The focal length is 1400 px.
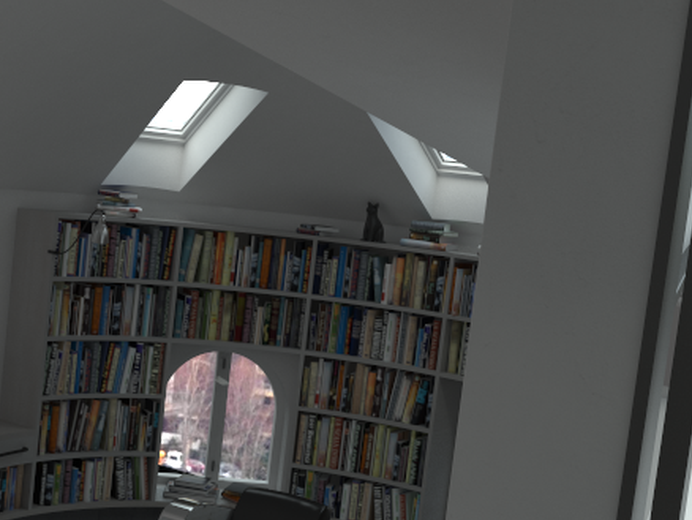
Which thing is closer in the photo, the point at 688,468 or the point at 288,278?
the point at 688,468

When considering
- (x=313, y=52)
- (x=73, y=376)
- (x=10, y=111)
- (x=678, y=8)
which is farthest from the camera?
(x=73, y=376)

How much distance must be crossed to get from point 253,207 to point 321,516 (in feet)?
9.12

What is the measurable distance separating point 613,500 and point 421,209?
542 centimetres

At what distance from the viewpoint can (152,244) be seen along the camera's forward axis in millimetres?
9115

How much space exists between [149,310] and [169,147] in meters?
1.09

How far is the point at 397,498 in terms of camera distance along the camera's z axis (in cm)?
930

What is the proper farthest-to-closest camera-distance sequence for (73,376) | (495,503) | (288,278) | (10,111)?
(288,278), (73,376), (10,111), (495,503)

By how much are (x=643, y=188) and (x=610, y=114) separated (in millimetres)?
231

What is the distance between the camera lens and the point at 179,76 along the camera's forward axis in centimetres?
804

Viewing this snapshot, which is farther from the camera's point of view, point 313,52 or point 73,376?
point 73,376

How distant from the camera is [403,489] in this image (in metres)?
9.38

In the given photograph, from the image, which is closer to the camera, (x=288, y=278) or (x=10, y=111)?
(x=10, y=111)

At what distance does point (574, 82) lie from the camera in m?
4.07

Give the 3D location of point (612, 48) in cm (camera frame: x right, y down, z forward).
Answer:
(73, -59, 402)

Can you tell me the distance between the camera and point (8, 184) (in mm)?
8556

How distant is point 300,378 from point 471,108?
177 inches

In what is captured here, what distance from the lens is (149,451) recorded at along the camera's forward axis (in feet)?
30.3

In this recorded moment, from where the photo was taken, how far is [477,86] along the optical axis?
5002mm

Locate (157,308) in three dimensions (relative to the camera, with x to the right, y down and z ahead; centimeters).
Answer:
(-125, 32, 921)

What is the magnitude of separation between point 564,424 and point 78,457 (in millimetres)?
5432

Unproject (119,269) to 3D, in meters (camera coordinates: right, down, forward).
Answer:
(-1.47, 0.06, 9.00)

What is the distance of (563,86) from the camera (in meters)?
4.09
